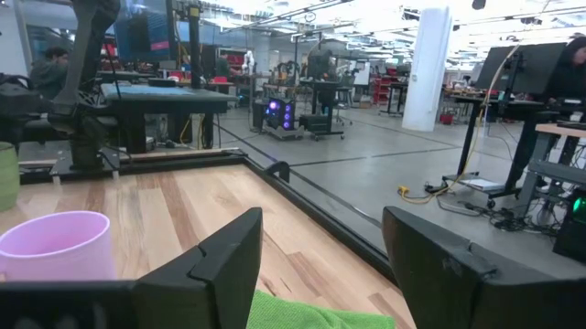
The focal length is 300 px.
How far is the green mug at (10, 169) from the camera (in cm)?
51.2
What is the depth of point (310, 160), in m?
3.938
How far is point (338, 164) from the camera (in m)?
3.835
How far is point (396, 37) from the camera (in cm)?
579.2
